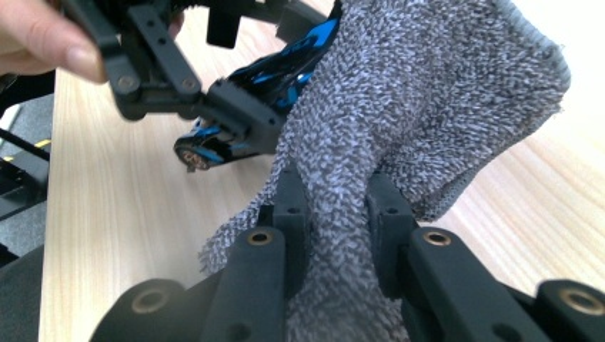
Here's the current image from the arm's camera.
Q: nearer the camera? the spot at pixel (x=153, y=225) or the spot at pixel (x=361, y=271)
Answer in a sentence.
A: I'd say the spot at pixel (x=361, y=271).
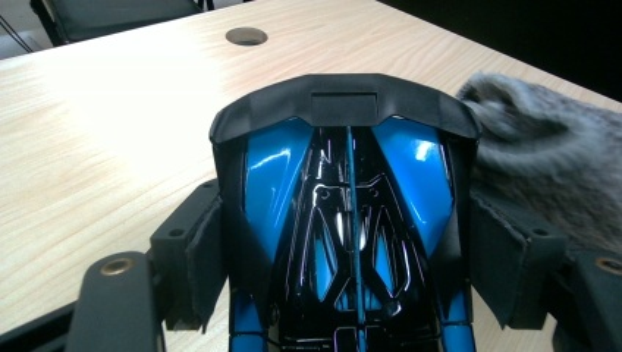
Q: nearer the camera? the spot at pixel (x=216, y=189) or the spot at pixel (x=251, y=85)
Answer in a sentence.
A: I'd say the spot at pixel (x=216, y=189).
